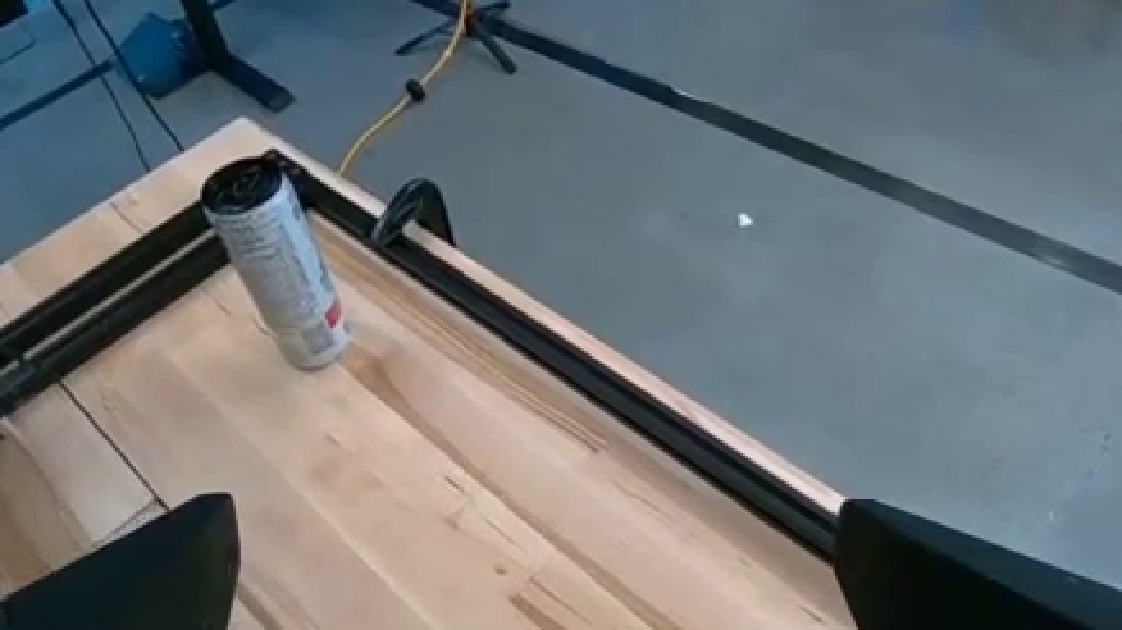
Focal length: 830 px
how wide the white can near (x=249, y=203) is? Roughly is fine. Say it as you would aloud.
five centimetres
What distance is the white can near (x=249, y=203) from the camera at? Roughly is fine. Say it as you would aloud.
fifty-two centimetres
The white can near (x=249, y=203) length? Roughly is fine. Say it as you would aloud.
sixteen centimetres
